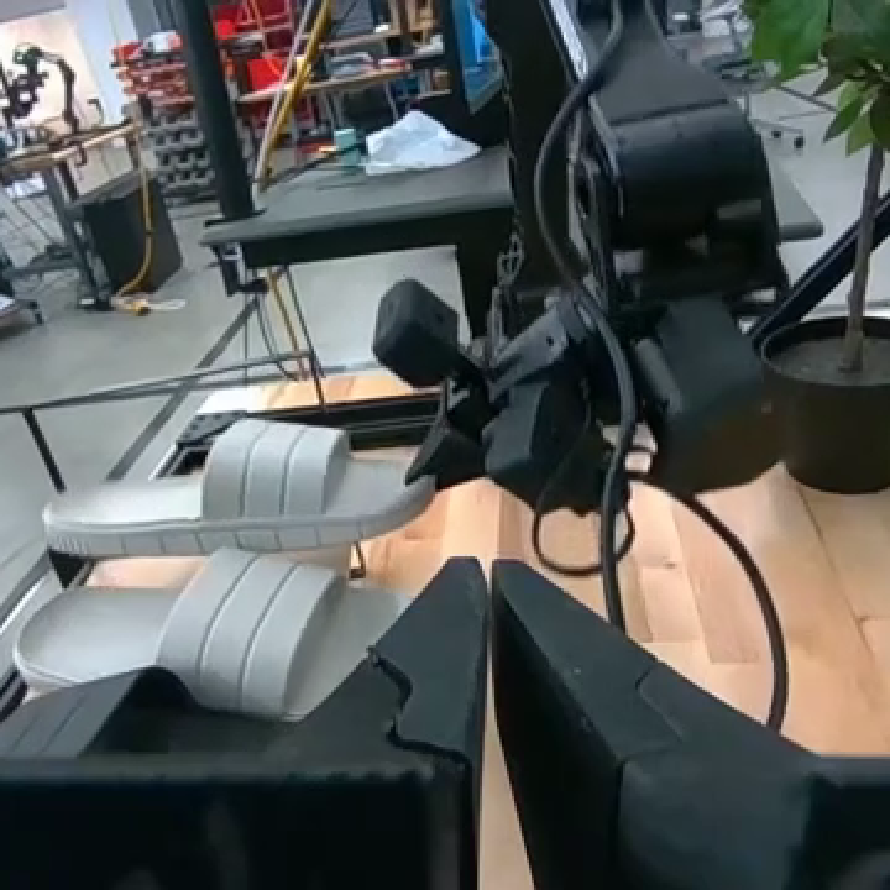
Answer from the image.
1. Please work out how wide the wide strap seen at [275, 461] is. Measure in centimetres. Answer in JSON.
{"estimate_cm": 8}
2. Tell me how far into the scene the wide strap seen at [275, 461] sits, measured from the camera. Measure in centimetres. Answer in JSON.
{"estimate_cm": 48}
